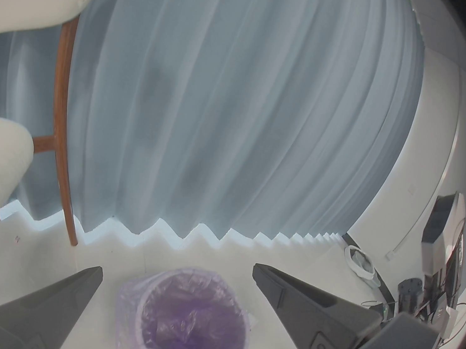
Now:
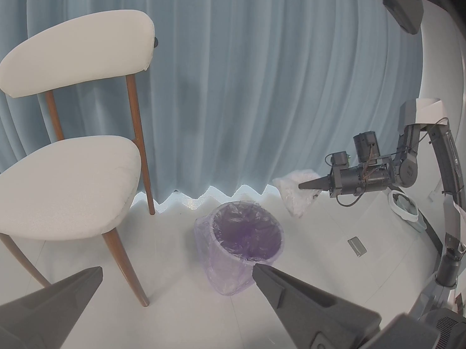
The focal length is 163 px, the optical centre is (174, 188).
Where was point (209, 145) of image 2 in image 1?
[168, 170]
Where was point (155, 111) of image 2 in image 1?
[98, 99]
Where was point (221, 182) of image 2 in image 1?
[175, 218]
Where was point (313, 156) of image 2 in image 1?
[287, 206]
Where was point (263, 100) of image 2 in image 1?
[254, 128]
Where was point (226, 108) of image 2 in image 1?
[204, 125]
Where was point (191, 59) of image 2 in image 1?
[176, 41]
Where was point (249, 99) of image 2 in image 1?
[236, 122]
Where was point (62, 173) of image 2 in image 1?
out of view
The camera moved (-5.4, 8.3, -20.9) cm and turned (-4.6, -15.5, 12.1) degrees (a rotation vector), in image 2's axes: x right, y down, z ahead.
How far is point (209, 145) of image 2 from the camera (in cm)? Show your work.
Match in image 1: (168, 170)
Lens distortion: small
Corrected for the turn = (168, 170) rotated by (4.6, 15.5, -12.1) degrees = (207, 153)
Disparity in y = 153 - 145 = 8 px, too small to triangulate
Depth ≈ 69.6 cm
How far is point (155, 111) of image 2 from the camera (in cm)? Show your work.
Match in image 1: (98, 99)
Lens distortion: too large to triangulate
Depth ≈ 55.3 cm
